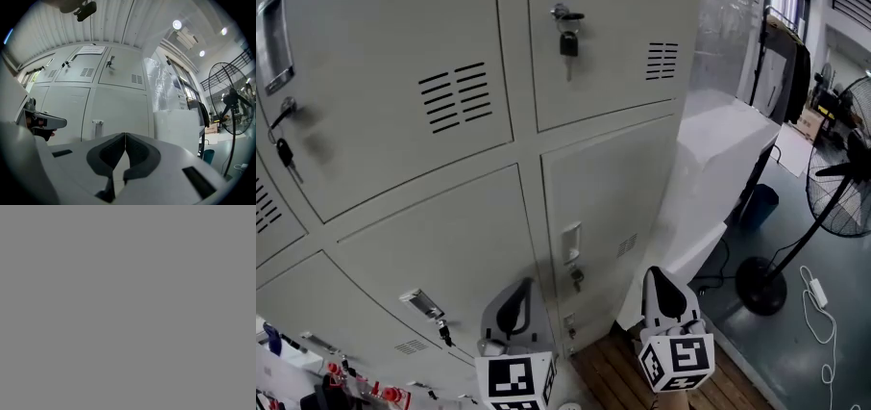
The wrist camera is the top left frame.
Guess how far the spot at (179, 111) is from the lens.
That's 274 mm.
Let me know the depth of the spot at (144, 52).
About 1171 mm.
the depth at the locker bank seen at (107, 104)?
About 256 mm.
